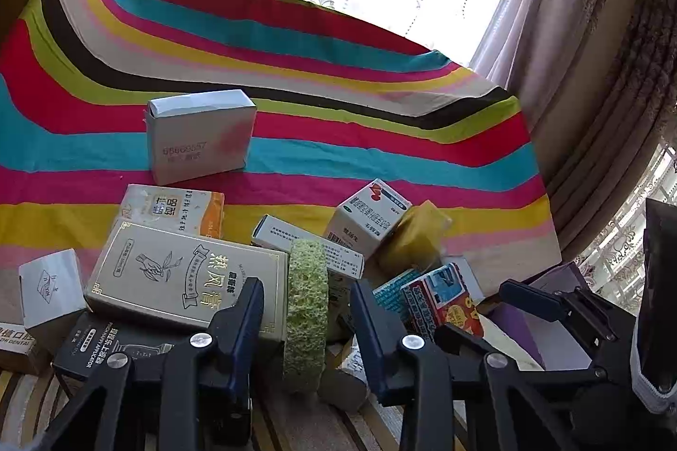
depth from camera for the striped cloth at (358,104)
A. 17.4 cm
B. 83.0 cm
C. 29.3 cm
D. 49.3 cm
D
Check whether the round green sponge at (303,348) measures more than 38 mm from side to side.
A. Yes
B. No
B
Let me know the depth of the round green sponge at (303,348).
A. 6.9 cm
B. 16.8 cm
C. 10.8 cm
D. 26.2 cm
C
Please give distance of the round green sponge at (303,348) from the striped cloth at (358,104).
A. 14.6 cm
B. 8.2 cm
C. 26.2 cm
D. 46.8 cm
D
